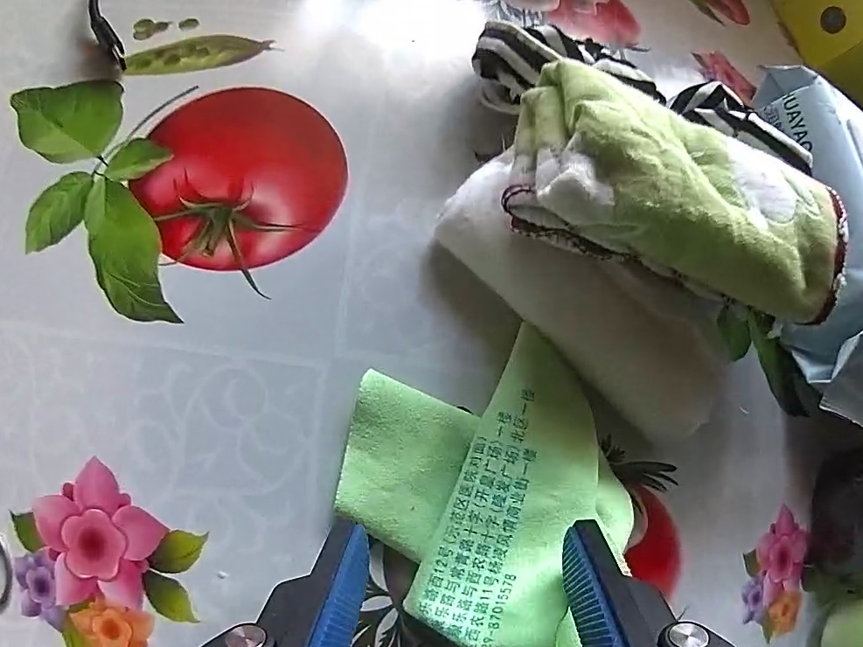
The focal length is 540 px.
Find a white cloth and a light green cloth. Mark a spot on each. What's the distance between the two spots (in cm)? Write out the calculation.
White cloth: at (631, 334), depth ≈ 15.4 cm
Light green cloth: at (476, 499), depth ≈ 13.9 cm
Offset across the image ≈ 6.5 cm
Depth offset = 15.4 − 13.9 = 1.5 cm
Straight-line distance = √(offset across the image² + depth offset²) = √(6.5² + 1.5²) = 6.7 cm
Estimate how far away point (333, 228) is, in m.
0.152
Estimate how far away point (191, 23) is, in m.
0.144
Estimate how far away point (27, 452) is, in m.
0.113
